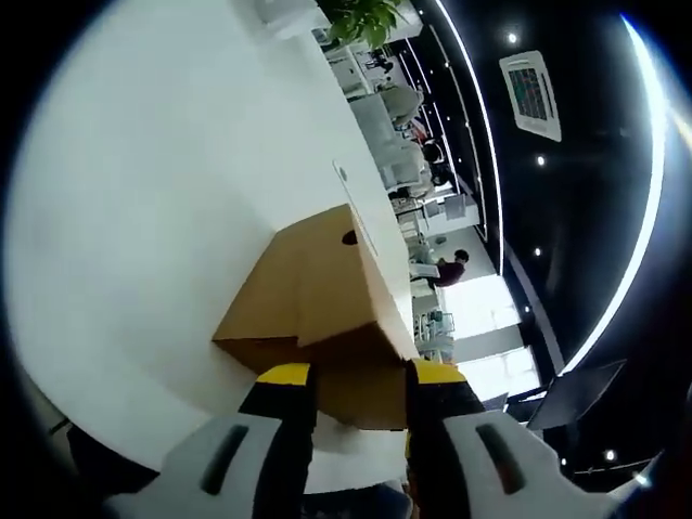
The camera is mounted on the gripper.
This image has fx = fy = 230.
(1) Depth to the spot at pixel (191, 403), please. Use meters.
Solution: It's roughly 0.111 meters from the lens.
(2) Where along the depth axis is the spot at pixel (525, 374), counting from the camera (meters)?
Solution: 3.150 meters or so.
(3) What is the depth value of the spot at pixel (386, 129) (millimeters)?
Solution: 1153 millimeters, roughly.
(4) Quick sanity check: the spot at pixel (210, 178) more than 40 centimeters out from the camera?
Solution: No.
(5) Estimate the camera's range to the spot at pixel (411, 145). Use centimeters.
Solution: Looks like 231.0 centimeters.
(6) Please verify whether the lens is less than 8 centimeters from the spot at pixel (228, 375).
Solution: No.
